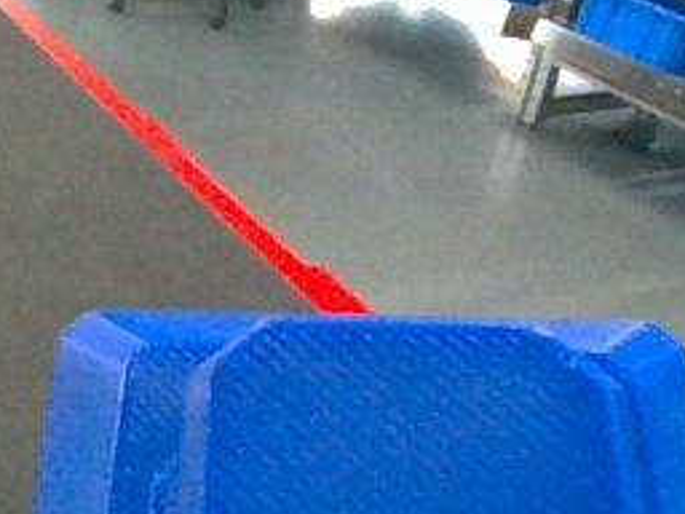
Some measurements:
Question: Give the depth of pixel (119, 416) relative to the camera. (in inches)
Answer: 2.7 inches

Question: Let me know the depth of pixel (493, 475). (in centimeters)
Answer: 6.6 centimeters

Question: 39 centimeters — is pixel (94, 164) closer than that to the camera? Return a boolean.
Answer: false

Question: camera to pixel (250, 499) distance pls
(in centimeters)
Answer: 6.2 centimeters

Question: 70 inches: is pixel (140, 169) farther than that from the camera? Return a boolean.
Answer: false

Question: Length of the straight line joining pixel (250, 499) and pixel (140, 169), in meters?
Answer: 0.823 meters

